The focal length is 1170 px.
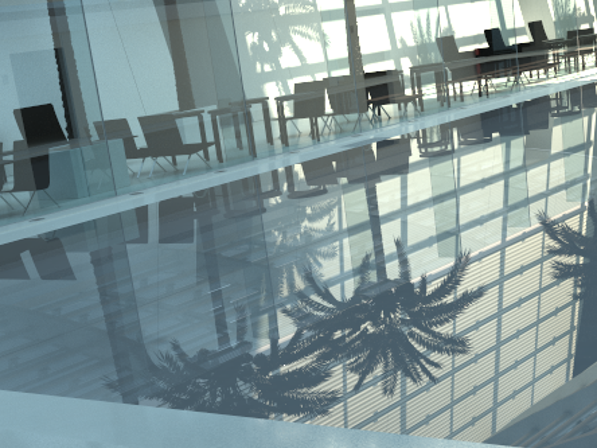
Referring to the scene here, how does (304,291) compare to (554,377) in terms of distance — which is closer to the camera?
(554,377)

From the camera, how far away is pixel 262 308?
304 inches

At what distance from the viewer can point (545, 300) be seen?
6.90 meters

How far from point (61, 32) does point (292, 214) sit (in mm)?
4665

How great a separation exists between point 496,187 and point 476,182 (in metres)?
0.60

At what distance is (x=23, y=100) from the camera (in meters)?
14.3

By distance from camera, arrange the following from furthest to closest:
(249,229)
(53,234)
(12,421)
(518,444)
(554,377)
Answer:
(53,234) > (249,229) > (12,421) > (554,377) > (518,444)

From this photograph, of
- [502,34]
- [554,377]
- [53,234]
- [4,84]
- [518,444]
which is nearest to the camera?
[518,444]

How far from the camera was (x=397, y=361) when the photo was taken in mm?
6039

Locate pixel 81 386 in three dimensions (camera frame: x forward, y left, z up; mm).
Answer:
(6390, 1198, -894)

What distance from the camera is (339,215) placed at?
11.4 metres

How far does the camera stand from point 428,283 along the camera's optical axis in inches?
308

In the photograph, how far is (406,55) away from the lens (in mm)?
20992

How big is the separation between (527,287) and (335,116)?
12.2m

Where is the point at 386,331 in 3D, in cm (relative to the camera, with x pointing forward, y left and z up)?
(668, -50, -62)

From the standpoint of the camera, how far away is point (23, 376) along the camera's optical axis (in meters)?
6.81

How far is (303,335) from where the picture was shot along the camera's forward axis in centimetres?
686

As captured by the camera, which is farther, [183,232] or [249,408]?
[183,232]

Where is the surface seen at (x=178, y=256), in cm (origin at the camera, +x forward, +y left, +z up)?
(1033, 105, -29)

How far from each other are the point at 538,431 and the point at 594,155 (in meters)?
8.85

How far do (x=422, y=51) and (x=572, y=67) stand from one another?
6.04 meters

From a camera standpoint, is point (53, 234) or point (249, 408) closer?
point (249, 408)

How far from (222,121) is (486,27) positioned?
312 inches
